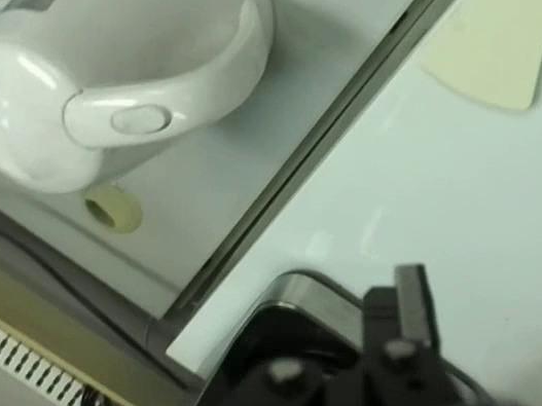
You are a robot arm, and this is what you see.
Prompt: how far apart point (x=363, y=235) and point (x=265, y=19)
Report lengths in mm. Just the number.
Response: 235

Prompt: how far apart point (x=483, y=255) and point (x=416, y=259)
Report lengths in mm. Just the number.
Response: 50

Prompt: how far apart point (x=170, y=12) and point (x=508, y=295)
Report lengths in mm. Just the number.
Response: 347

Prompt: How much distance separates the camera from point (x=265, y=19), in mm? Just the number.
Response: 672

